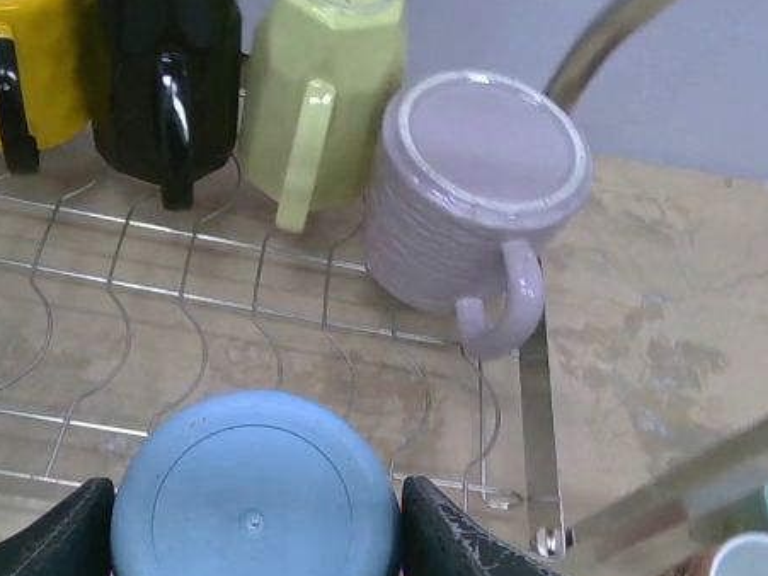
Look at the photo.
### Sweeping across the picture rightward, which of the black handle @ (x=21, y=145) or the cup gets touched first?
[A] the black handle [B] the cup
[A]

### If the arm slides the cup to the right in the image, does that move it away from or toward the black handle?
[A] toward [B] away from
[B]

